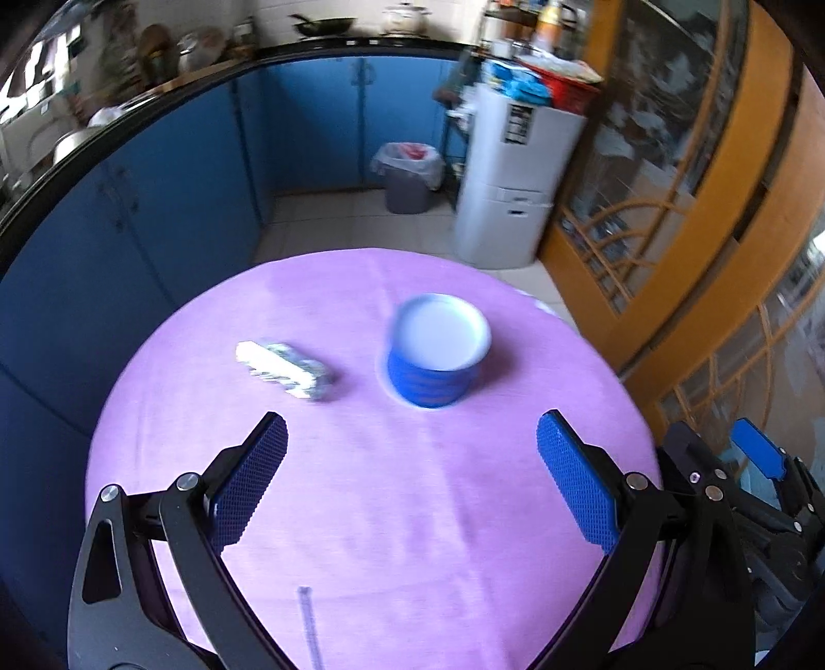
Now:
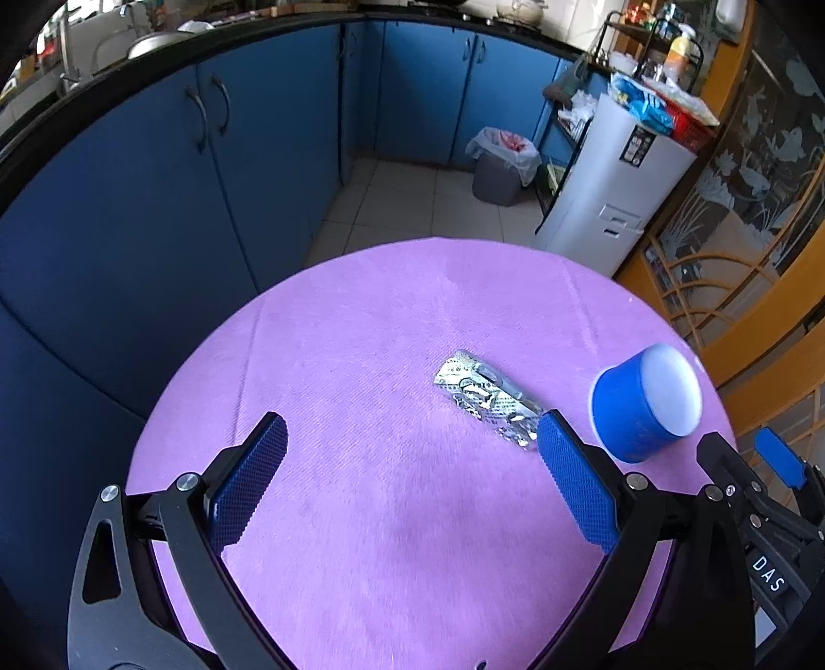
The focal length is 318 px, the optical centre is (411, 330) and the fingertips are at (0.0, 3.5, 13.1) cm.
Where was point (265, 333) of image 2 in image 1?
[158, 355]
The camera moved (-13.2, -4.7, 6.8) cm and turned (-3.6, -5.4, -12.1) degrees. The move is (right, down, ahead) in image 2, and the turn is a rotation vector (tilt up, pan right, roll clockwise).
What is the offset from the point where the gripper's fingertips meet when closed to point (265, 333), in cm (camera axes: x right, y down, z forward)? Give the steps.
Match in image 1: (158, 355)
Lens distortion: too large to triangulate
Estimated depth ≈ 20.4 cm
Right of the camera ≈ -10.1 cm
Down from the camera ≈ 0.2 cm
From the fingertips = (right, down, depth) - fingertips = (-10.1, 0.2, 20.4) - (0.0, 3.5, 13.1) = (-10.1, -3.3, 7.3) cm
Would closing now pinch that exact spot? no
